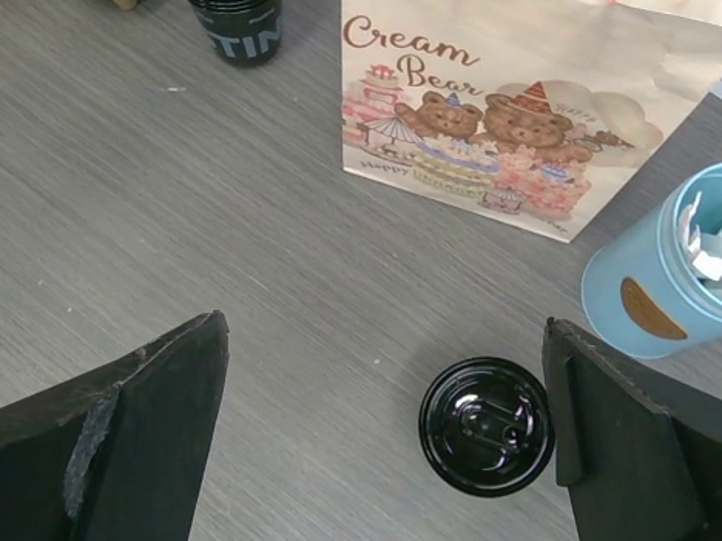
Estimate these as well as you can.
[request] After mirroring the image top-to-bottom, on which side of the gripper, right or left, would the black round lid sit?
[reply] Right.
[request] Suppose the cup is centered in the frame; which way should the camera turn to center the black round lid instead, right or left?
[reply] Left.
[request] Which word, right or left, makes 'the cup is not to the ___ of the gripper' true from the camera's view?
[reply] Left.
